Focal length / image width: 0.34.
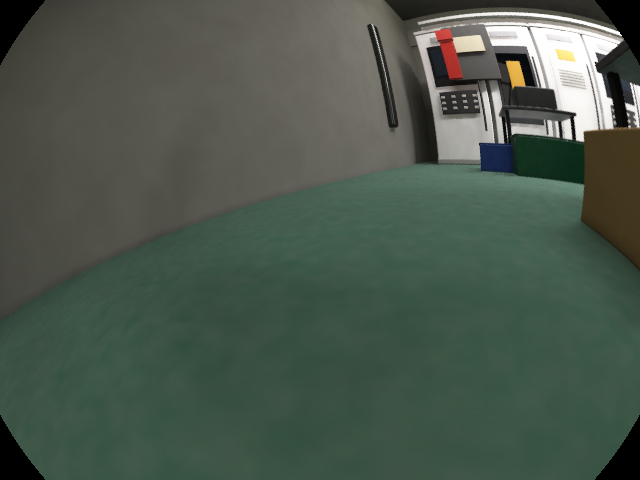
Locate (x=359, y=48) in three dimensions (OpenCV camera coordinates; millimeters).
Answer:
(508, -2461, 2037)

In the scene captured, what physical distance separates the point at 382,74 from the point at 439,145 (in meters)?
1.513

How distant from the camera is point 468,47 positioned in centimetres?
188.5

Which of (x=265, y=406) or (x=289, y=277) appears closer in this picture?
(x=265, y=406)

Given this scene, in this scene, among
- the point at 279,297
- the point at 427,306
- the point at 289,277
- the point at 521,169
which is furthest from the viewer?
the point at 521,169

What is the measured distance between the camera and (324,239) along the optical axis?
52.3cm

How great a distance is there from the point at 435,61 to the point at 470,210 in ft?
12.144

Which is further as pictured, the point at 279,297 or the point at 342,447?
the point at 279,297

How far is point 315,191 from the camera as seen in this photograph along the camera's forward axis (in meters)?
1.440

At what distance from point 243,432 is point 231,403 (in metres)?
0.034

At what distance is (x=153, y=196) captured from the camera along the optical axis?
881 mm

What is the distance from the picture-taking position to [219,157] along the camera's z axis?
113.2 cm

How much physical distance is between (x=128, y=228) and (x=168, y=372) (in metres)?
1.013

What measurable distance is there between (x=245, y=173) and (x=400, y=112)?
9.913 feet

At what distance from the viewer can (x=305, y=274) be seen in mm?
371

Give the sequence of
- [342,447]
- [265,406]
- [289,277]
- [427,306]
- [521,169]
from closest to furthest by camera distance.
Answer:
[342,447] < [265,406] < [427,306] < [289,277] < [521,169]

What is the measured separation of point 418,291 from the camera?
27.1 centimetres

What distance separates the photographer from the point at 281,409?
0.471 feet

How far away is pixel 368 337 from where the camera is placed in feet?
0.700

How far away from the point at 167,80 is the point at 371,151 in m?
2.182

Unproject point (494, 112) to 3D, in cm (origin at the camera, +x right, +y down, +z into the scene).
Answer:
(271.1, -198.0, 223.6)

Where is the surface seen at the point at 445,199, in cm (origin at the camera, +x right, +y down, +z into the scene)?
(48.5, -15.6, 74.5)

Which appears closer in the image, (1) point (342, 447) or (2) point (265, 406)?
(1) point (342, 447)
